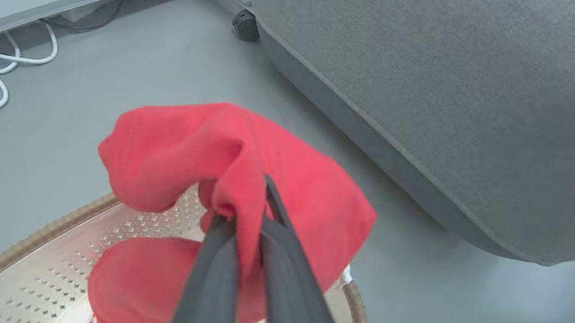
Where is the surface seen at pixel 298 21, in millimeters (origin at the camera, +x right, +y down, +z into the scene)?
(15, -199, 413)

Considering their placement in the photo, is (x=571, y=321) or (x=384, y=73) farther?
(x=571, y=321)

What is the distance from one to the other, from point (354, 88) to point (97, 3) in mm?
525

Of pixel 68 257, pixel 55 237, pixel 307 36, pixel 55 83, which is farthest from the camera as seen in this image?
pixel 55 83

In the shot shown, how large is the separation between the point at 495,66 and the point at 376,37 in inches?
4.80

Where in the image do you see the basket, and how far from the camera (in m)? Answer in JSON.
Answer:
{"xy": [26, 241], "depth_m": 0.200}

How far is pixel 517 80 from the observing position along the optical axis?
0.898 ft

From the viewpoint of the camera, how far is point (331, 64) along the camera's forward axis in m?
0.408

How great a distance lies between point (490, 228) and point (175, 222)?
36.8cm

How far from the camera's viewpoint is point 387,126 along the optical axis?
39.2cm

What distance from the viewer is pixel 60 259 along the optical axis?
236 mm

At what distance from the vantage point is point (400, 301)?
0.419 meters

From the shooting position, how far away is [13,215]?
0.336m

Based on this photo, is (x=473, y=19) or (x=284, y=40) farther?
(x=284, y=40)

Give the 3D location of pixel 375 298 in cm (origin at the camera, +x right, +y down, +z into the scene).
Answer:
(12.2, 19.0, 41.1)

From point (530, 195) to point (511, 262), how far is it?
266mm

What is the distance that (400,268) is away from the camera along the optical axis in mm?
444

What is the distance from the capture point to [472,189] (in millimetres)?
350
